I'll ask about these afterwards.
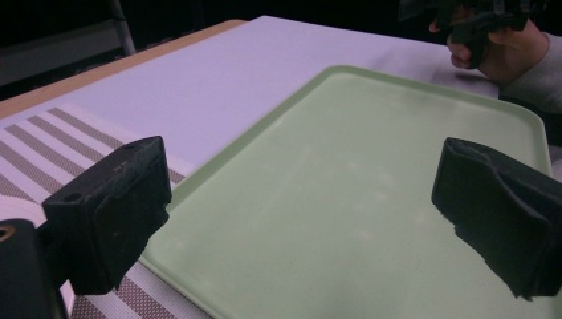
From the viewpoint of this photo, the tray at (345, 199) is 24.2 cm away.
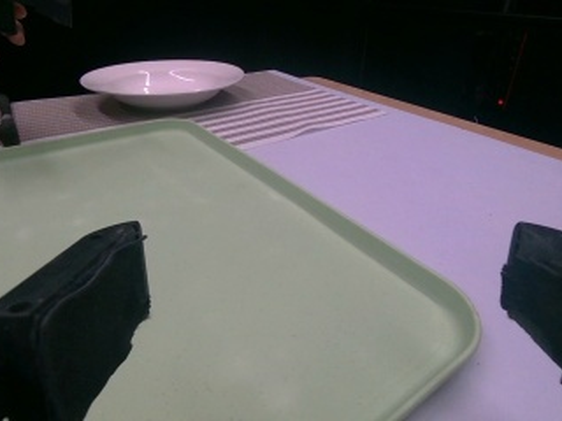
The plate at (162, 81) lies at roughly 57.7 cm from the camera.
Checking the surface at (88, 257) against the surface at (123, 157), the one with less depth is the surface at (88, 257).
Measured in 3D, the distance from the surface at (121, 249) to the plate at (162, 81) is 56.3 cm.
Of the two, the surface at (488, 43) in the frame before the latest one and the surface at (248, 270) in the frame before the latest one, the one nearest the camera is the surface at (248, 270) in the frame before the latest one.
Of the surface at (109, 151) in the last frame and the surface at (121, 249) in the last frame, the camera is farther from the surface at (109, 151) in the last frame.
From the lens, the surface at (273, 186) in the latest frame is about 30.9 cm away.
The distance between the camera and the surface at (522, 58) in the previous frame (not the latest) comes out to 36.8 cm.
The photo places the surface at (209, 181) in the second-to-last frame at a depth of 25.5 cm.
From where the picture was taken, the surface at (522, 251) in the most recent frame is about 8.4 cm away.
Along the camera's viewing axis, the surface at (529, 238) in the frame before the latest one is 6.2 cm out.
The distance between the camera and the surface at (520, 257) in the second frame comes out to 8.4 cm.
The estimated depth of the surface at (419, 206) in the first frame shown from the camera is 23.7 cm.
